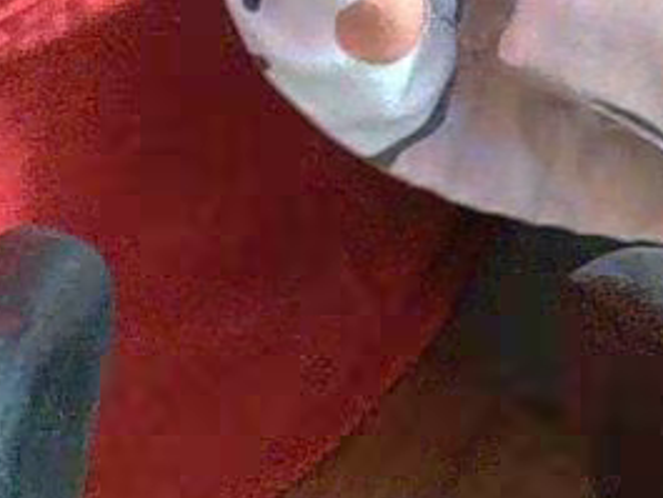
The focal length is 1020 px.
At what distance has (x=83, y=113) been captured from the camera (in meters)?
0.28

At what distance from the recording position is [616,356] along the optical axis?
0.315ft

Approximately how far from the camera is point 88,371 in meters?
0.09

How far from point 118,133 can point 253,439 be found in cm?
26.7

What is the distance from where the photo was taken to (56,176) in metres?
0.29

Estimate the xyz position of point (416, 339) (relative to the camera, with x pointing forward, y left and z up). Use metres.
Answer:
(0.634, -0.051, -0.056)

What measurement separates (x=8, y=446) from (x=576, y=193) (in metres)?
0.31

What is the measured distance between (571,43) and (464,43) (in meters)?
0.03

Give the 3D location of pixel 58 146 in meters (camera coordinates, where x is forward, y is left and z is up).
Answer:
(0.278, 0.077, 0.029)

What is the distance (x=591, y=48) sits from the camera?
27.6 cm

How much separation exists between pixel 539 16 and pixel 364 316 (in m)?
0.31

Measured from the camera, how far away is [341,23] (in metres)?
0.26

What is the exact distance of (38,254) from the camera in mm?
93

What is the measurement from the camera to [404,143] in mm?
305

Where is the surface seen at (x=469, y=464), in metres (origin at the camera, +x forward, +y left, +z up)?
(0.639, -0.084, -0.135)

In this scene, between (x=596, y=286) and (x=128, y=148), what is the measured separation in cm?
23.1

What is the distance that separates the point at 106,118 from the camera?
29.0 cm
